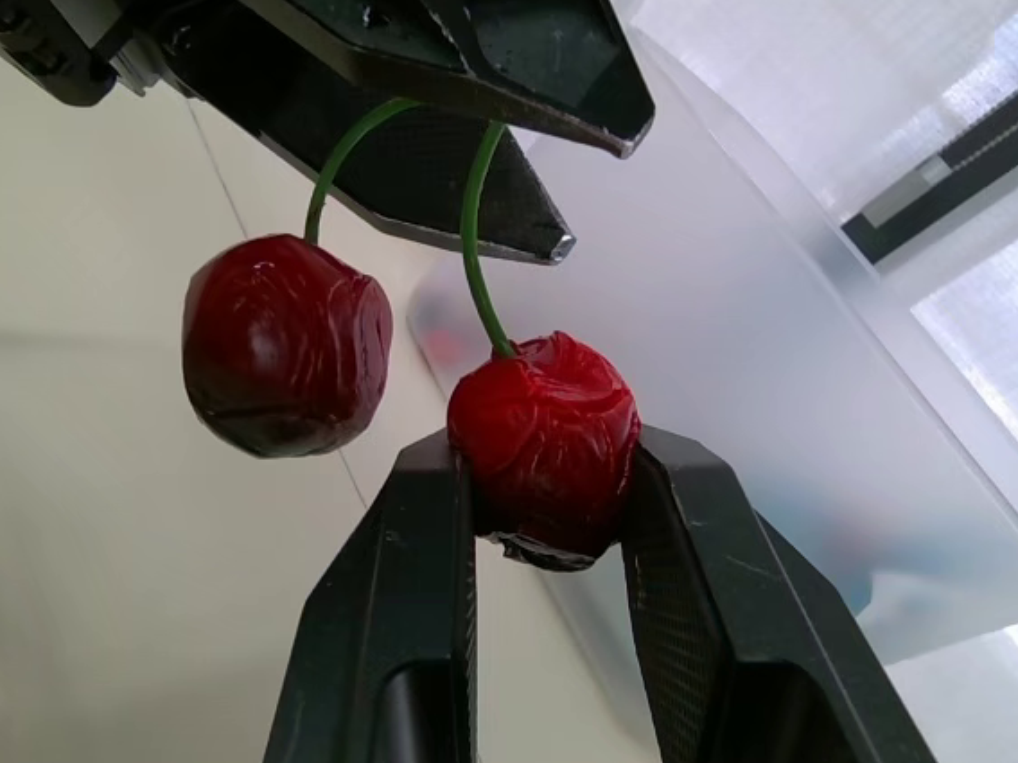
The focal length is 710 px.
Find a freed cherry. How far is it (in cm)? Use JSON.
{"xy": [288, 329], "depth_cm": 8.7}
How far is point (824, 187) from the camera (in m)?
0.705
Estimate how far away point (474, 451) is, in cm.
8.4
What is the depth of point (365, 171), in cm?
11.2
